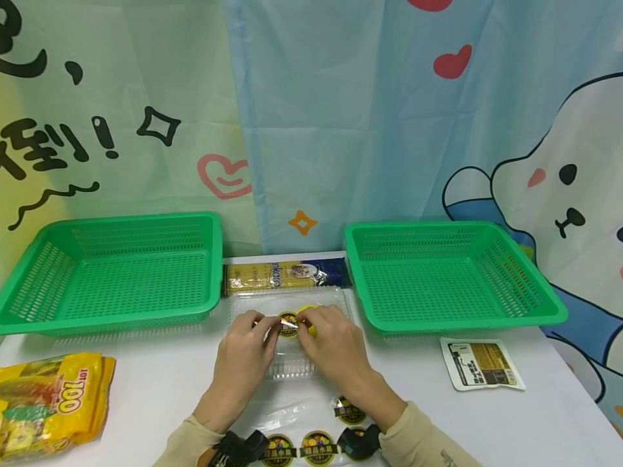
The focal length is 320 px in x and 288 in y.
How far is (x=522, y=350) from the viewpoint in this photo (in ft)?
1.957

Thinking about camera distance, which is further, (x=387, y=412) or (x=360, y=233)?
(x=360, y=233)

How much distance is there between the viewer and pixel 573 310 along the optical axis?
602 mm

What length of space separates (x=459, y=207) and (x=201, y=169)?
0.558 metres

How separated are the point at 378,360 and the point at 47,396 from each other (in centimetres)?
51.0

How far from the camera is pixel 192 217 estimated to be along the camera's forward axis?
2.166 ft

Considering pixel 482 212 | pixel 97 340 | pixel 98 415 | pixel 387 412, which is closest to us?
pixel 387 412

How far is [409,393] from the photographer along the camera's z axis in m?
0.530

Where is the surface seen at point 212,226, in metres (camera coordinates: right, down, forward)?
(-0.203, -0.016, 0.648)

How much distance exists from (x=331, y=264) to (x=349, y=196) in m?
0.167

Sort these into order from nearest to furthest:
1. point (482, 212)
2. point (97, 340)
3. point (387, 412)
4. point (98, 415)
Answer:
point (387, 412)
point (98, 415)
point (97, 340)
point (482, 212)

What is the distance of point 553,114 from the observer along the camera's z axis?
51.2cm

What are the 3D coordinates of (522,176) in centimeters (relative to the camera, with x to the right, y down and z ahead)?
(37.8, -11.3, 59.3)

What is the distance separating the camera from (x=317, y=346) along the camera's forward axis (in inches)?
17.84

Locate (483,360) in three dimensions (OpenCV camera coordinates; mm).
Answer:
(299, 247, 571)

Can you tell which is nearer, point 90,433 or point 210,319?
point 90,433

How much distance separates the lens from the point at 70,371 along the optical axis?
0.460 meters

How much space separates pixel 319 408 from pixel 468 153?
566 mm

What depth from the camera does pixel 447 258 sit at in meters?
0.748

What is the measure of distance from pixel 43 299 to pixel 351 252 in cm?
56.5

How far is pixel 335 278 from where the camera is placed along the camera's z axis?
66.1 cm

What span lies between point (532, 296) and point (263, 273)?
509mm

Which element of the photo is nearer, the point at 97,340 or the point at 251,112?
the point at 251,112
